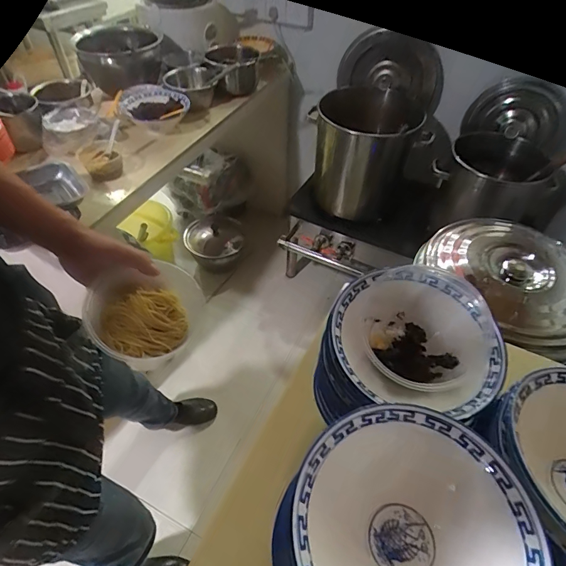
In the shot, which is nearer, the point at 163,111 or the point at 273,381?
the point at 163,111

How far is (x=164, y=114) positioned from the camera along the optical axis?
1.11 metres

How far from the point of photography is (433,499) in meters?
0.36

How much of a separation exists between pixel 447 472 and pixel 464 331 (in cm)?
18.0

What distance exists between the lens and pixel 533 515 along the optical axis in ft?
1.03

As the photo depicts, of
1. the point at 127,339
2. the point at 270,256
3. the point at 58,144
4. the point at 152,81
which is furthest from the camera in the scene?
the point at 270,256

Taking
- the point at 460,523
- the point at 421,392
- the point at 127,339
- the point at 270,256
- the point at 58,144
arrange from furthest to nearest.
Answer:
the point at 270,256 → the point at 58,144 → the point at 127,339 → the point at 421,392 → the point at 460,523

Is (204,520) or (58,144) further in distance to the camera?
(204,520)

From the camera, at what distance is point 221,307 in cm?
155.8

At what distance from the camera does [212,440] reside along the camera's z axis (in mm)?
1560

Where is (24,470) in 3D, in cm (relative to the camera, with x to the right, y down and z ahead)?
(-28.8, 20.9, 43.0)

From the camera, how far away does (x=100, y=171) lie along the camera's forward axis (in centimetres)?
95.7

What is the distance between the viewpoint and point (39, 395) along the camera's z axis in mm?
430

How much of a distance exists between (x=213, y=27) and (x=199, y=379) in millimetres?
1247

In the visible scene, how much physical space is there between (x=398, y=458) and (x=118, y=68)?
51.85 inches

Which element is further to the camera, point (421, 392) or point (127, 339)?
point (127, 339)

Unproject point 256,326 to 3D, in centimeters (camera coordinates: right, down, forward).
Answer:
(-10.7, 17.4, 154.1)

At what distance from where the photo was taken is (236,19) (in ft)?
4.45

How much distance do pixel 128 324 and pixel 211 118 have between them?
34.80 inches

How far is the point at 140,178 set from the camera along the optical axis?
1.04 metres

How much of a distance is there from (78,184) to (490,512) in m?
0.93

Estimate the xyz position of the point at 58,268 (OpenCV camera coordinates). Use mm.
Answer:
(-510, -33, 874)

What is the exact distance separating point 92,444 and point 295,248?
97.7 centimetres
